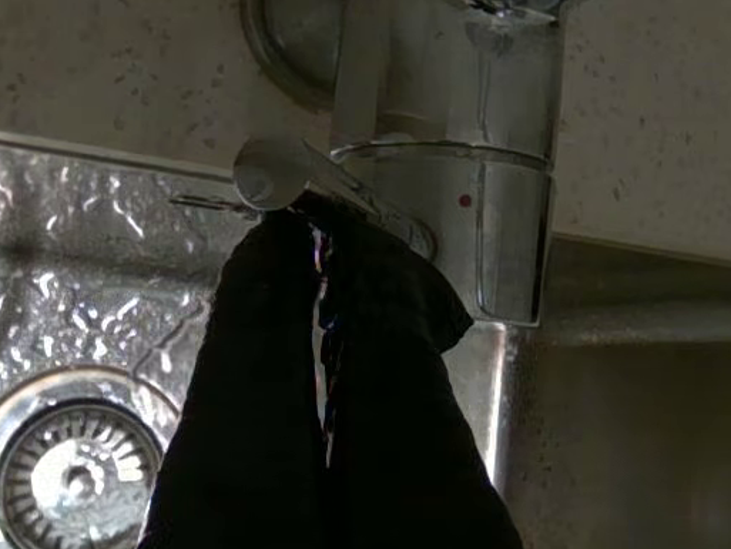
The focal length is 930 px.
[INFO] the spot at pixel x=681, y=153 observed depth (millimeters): 297
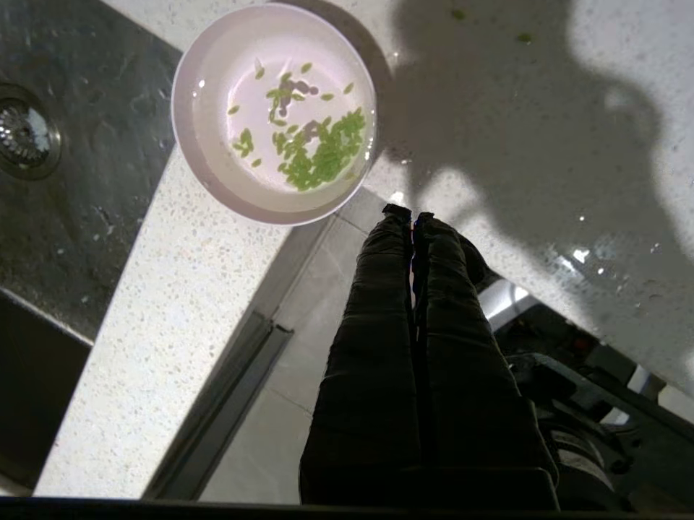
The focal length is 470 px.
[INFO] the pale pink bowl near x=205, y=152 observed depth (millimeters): 297
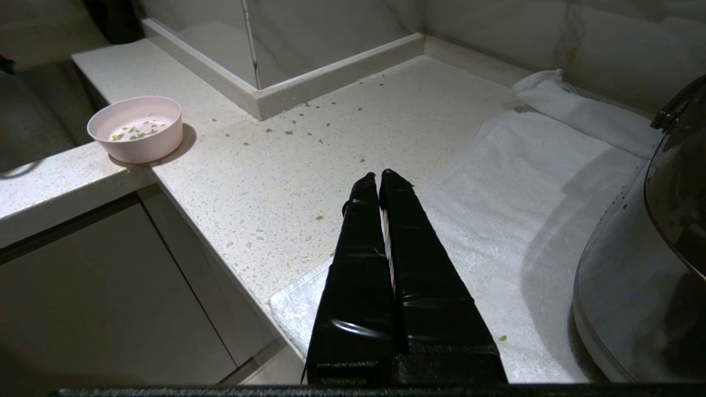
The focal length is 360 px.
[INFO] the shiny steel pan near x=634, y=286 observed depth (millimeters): 227
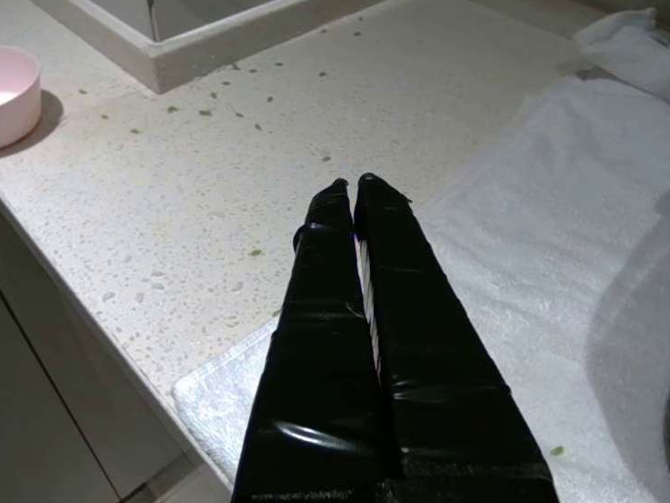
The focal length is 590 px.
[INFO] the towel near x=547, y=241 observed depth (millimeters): 419
